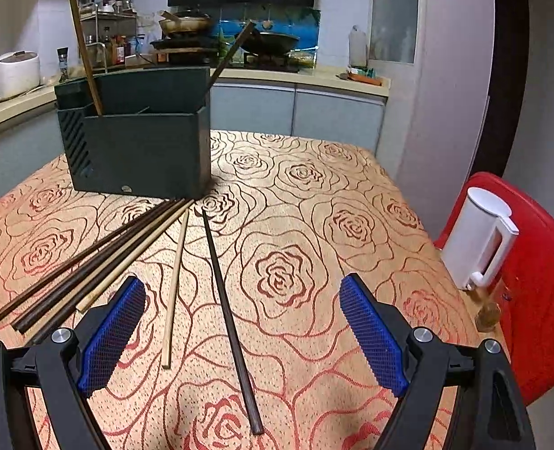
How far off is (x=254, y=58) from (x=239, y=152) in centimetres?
100.6

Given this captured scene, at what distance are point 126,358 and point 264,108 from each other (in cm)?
109.4

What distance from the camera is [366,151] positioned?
56.6cm

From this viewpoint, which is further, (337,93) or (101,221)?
(337,93)

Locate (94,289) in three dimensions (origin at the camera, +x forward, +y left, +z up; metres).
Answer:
(0.198, 0.156, -0.060)

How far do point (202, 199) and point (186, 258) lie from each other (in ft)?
0.37

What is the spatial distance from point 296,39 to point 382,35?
43.6 centimetres

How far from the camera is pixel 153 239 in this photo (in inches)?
10.54

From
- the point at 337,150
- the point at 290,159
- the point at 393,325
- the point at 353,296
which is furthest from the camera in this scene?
the point at 337,150

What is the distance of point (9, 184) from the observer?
0.53 m

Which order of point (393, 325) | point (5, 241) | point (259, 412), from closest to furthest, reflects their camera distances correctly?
point (393, 325)
point (259, 412)
point (5, 241)

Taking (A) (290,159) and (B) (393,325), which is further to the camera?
(A) (290,159)

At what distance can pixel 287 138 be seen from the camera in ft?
1.88

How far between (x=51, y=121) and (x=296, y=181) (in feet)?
2.89

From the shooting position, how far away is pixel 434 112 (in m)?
0.76

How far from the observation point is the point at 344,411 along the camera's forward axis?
0.15 meters

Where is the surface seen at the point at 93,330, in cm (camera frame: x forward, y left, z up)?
(6.9, 5.7, -3.5)

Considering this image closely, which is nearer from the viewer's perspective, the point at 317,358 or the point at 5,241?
the point at 317,358

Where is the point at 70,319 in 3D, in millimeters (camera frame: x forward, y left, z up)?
(173, 167, -83)

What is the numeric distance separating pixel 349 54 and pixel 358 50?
7.5 centimetres

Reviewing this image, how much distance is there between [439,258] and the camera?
0.29 meters

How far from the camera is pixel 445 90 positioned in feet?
2.33

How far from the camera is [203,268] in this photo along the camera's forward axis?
0.25m
